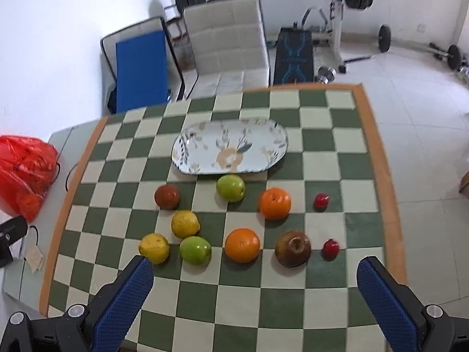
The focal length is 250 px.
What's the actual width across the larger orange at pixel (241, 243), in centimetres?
6.5cm
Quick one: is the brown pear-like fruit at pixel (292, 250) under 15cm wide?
yes
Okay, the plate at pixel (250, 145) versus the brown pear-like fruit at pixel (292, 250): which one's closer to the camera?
the brown pear-like fruit
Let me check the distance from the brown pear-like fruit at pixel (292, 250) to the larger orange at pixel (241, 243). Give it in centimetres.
9.3cm
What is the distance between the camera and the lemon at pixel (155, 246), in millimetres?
440mm
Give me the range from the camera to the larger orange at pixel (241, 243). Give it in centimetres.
43.3cm
